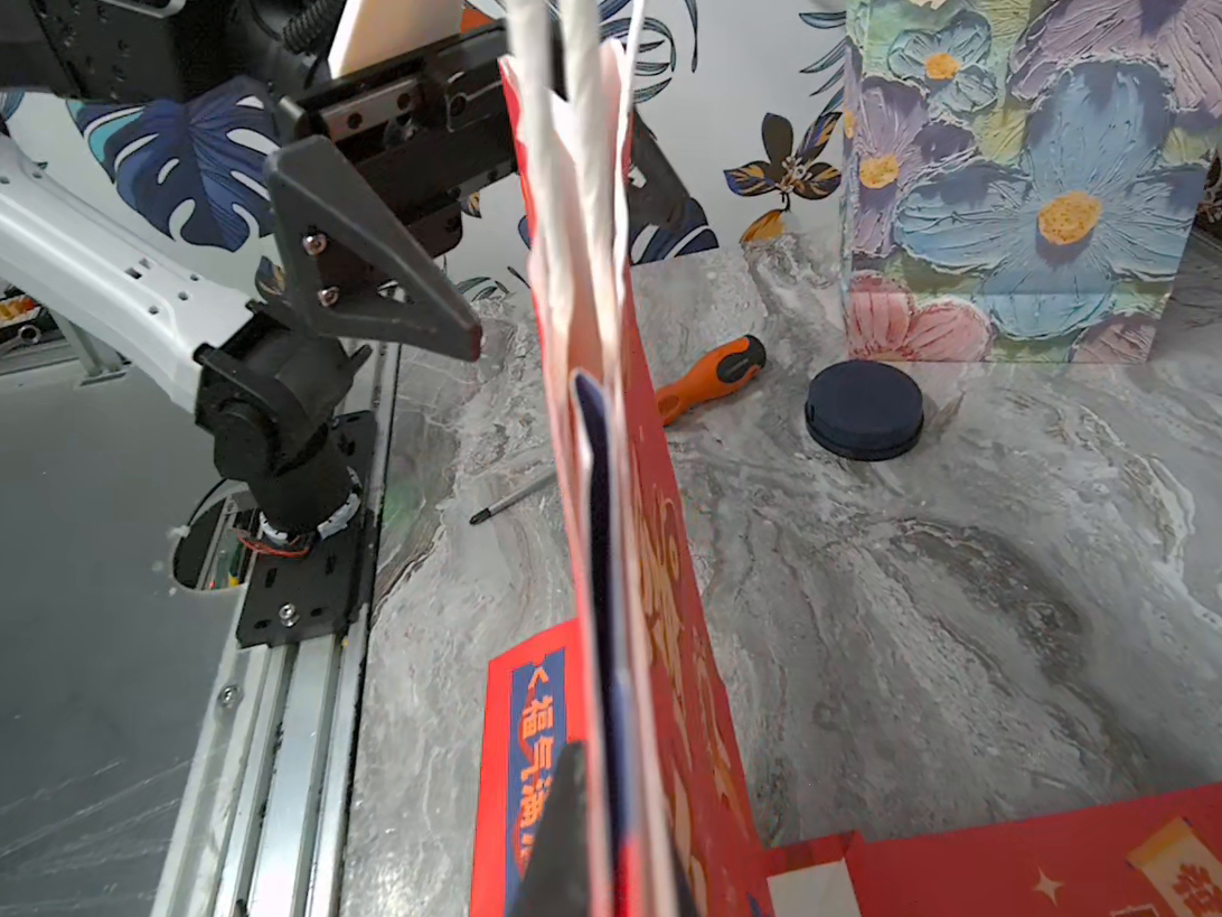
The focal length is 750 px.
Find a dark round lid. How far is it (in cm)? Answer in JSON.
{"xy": [859, 402], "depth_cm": 53.9}
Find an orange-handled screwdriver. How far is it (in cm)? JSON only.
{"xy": [725, 368], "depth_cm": 58.8}
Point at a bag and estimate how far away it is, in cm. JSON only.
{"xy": [1046, 66], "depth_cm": 46.2}
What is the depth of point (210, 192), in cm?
71.7
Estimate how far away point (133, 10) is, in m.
0.31
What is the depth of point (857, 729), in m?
0.38
